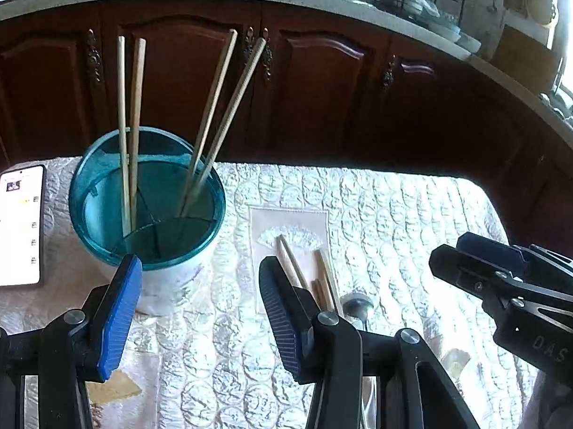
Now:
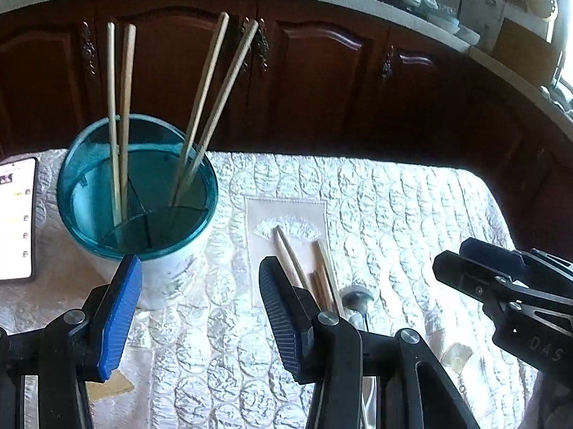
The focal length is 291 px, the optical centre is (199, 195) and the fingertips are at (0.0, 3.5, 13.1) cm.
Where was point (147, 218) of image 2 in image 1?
[156, 228]
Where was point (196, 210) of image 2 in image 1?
[203, 221]
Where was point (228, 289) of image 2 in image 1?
[233, 296]
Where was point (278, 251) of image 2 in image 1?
[281, 258]
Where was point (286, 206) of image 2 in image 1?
[289, 216]
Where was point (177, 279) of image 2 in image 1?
[184, 287]
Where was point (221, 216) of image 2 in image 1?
[226, 225]
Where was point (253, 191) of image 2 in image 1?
[257, 201]
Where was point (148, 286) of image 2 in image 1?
[157, 293]
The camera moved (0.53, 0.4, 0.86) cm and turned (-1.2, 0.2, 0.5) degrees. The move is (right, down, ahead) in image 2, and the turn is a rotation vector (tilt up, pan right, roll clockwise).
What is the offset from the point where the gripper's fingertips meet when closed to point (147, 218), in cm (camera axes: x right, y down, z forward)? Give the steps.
Same point in image 1: (156, 228)
Lens distortion: small
Corrected for the turn = (156, 228) rotated by (1.2, -0.2, -0.5) degrees = (155, 222)
Shift in x = 155 − 147 = 8 px, too small to triangulate
Depth ≈ 21.9 cm
Right of the camera = (x − centre x) × depth ÷ focal length = (147 − 199) × 21.9 ÷ 291 = -3.9 cm
Down from the camera = (y − centre y) × depth ÷ focal length = (218 − 195) × 21.9 ÷ 291 = 1.7 cm
From the fingertips = (right, down, depth) − fingertips = (-3.9, 1.7, 21.9) − (0.0, 3.5, 13.1) = (-3.9, -1.8, 8.8) cm
Between the fingers? no
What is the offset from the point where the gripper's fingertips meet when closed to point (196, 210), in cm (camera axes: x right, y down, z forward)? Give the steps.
Same point in image 1: (203, 221)
Lens distortion: small
Corrected for the turn = (203, 221) rotated by (1.2, -0.2, -0.5) degrees = (202, 215)
Shift in x = 202 − 196 = 6 px, too small to triangulate
Depth ≈ 21.5 cm
Right of the camera = (x − centre x) × depth ÷ focal length = (196 − 199) × 21.5 ÷ 291 = -0.2 cm
Down from the camera = (y − centre y) × depth ÷ focal length = (210 − 195) × 21.5 ÷ 291 = 1.1 cm
From the fingertips = (right, down, depth) − fingertips = (-0.2, 1.1, 21.5) − (0.0, 3.5, 13.1) = (-0.2, -2.4, 8.4) cm
Between the fingers? no
